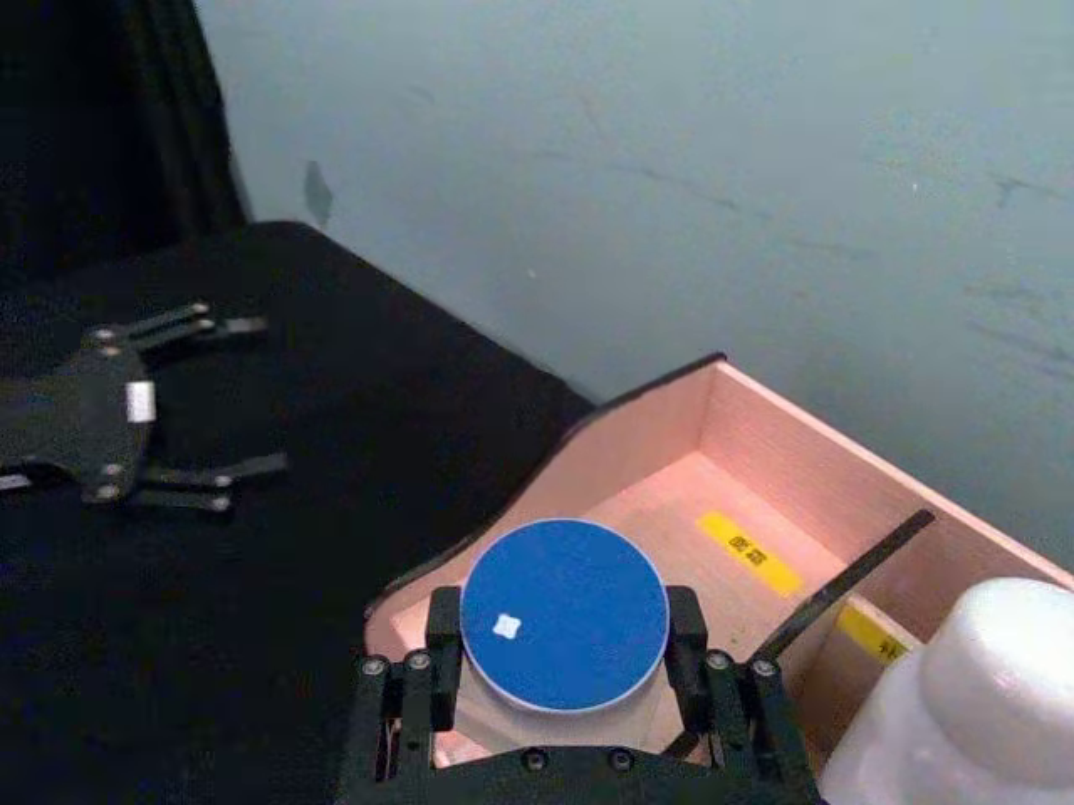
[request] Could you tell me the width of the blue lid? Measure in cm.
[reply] 4.5
